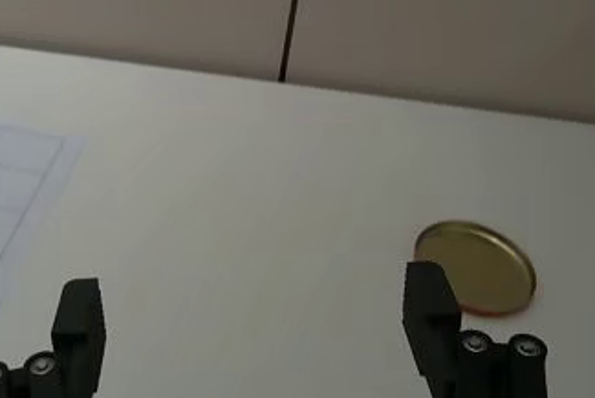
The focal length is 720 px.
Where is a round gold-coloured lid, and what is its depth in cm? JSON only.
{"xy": [486, 266], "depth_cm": 39.8}
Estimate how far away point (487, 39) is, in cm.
49.1
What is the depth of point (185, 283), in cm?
36.8
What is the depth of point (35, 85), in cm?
47.7
